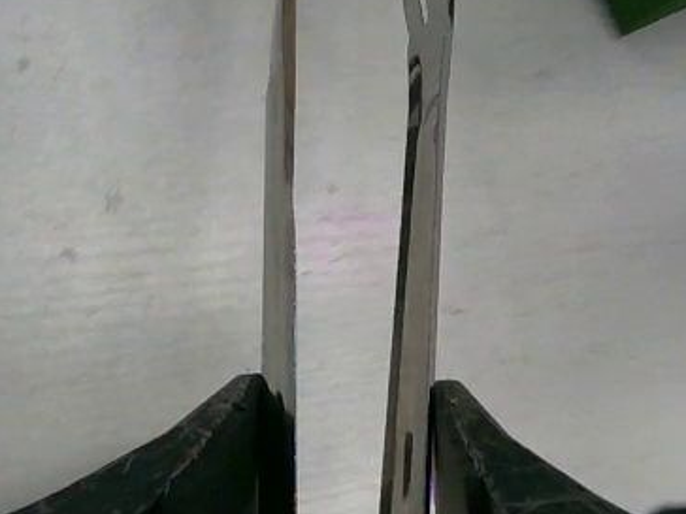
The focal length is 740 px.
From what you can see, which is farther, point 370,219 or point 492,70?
point 492,70

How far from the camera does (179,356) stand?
0.214 m

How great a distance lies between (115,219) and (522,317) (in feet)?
0.447

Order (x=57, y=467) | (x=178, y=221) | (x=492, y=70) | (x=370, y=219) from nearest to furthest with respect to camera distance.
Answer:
(x=57, y=467) → (x=178, y=221) → (x=370, y=219) → (x=492, y=70)

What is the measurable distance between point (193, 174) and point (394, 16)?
9.1 centimetres

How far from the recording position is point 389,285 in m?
0.239

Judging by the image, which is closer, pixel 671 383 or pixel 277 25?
pixel 277 25

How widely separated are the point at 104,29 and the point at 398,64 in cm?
9.4

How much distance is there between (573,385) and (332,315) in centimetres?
9.2

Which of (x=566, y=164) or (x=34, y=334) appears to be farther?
(x=566, y=164)

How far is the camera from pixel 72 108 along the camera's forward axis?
21.8cm

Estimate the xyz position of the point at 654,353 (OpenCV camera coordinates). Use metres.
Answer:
(0.117, 0.036, 0.269)

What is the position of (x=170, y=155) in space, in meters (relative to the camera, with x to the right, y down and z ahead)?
(-0.051, -0.030, 0.224)

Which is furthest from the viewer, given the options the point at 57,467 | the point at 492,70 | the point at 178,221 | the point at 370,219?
the point at 492,70

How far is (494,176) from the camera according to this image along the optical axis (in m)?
0.260

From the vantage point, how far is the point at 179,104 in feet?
0.748

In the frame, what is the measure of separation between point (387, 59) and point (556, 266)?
9.3 centimetres

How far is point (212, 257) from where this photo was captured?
0.730 ft

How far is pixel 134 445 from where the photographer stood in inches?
8.10

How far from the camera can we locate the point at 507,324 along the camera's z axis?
0.823 ft

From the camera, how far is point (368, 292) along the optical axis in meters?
0.236

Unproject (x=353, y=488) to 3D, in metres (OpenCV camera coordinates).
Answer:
(0.003, 0.071, 0.223)

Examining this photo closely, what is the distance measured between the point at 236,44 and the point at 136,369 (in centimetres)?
10.5
